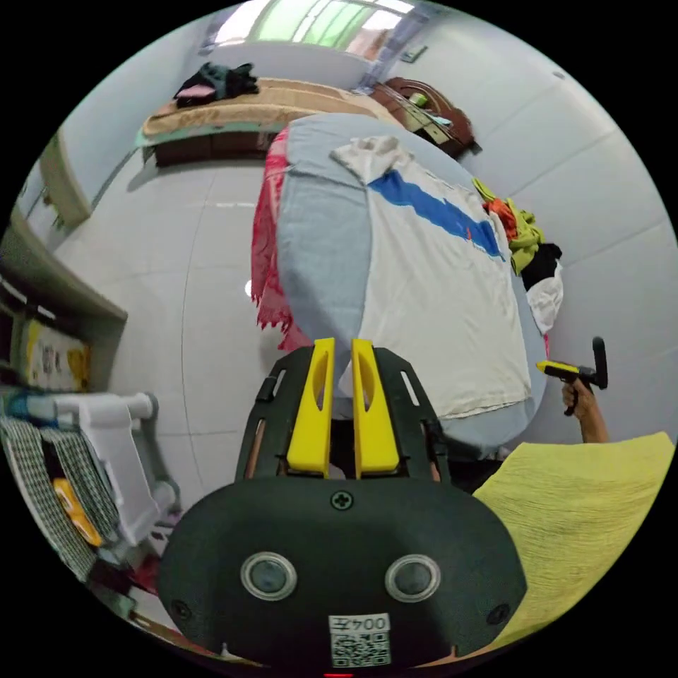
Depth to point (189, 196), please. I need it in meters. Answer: 0.892 m
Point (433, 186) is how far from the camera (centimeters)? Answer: 45.0 cm
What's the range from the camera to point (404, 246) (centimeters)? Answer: 32.6 cm
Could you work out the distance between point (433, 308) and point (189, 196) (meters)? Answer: 1.653 m
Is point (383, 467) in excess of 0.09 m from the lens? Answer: no
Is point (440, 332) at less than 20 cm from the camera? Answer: no
